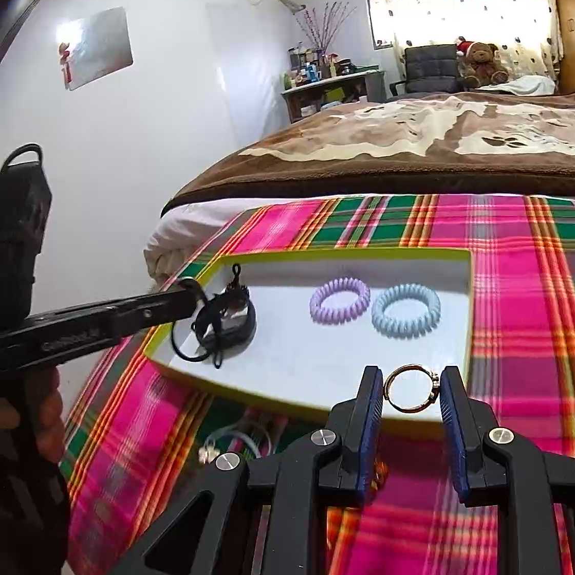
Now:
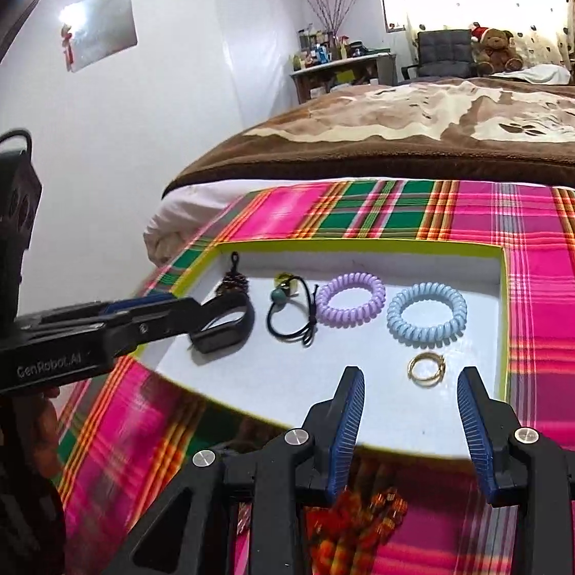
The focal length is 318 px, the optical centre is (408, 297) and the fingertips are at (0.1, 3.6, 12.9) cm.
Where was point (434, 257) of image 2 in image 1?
[414, 262]
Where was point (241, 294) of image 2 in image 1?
[243, 301]
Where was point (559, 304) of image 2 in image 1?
[525, 299]
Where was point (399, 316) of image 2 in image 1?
[382, 313]
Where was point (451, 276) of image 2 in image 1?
[428, 277]
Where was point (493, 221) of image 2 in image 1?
[467, 229]
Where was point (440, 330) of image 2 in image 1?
[417, 323]
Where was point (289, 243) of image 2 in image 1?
[286, 255]
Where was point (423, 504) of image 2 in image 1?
[401, 467]
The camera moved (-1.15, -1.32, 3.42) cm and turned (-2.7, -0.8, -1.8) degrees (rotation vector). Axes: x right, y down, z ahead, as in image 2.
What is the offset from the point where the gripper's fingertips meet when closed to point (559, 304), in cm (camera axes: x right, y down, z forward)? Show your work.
In image 1: (525, 299)
Lens distortion: too large to triangulate
Depth ≈ 21.6 cm
Right of the camera ≈ 11.2 cm
Down from the camera ≈ 0.5 cm
From the fingertips = (right, down, depth) - fingertips = (11.2, 0.5, 21.6) - (0.1, 3.6, 12.9) = (11.1, -3.1, 8.7) cm
Between the fingers? no
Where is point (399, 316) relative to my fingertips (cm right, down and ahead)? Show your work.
In image 1: (382, 313)
Lens distortion: small
Corrected for the turn = (382, 313) rotated by (2.7, 0.8, 1.8) degrees = (386, 297)
Parallax in y = 297 - 316 = -19 px
Pixels from centre = 297 - 297 = 0 px
Depth = (focal length · move down - pixels from centre · move ahead) / parallax = (318 · (-1.32) - 0 · 3.42) / (-19) = (-419.76 - 0) / (-19) = -419.76 / (-19) = 22.1 cm
Right of the camera = (x - centre x) · depth / focal length = (399 - 408) · 22.1 / 318 = -0.6 cm
Down from the camera = (y - centre y) · depth / focal length = (316 - 297) · 22.1 / 318 = 1.3 cm
From the fingertips = (right, down, depth) - fingertips = (-0.6, 1.3, 22.1) - (0.1, 3.6, 12.9) = (-0.7, -2.3, 9.2) cm
Between the fingers? no
